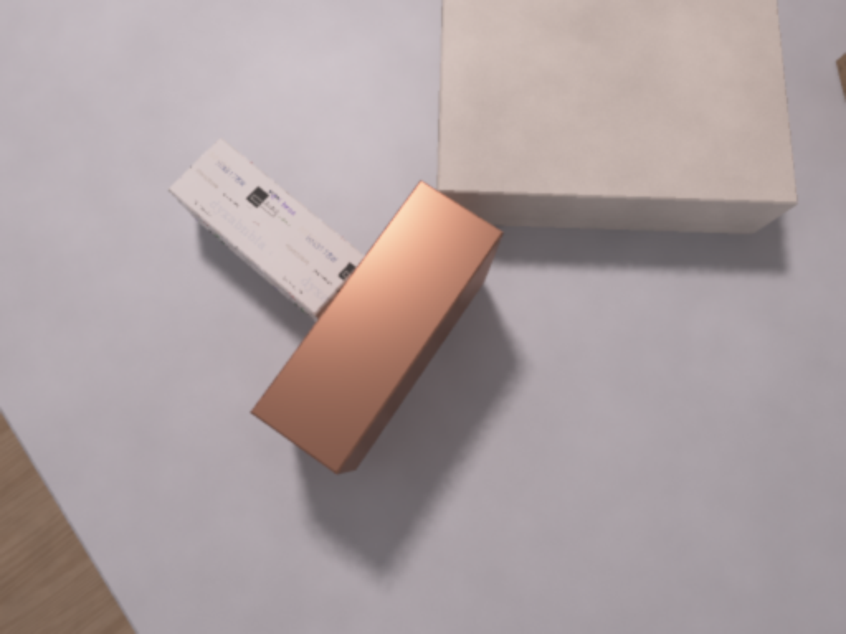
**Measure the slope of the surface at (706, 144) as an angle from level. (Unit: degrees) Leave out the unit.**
0

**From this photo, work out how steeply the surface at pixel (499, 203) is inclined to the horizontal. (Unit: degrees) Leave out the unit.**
90

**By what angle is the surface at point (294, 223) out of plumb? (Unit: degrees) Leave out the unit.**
90

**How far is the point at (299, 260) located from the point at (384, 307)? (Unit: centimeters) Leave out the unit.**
5.8

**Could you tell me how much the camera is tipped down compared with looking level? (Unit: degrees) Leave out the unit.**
78

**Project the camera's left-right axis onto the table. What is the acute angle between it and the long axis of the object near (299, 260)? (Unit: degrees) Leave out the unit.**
40

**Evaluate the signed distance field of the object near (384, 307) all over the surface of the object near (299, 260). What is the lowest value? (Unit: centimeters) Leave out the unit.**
0.7

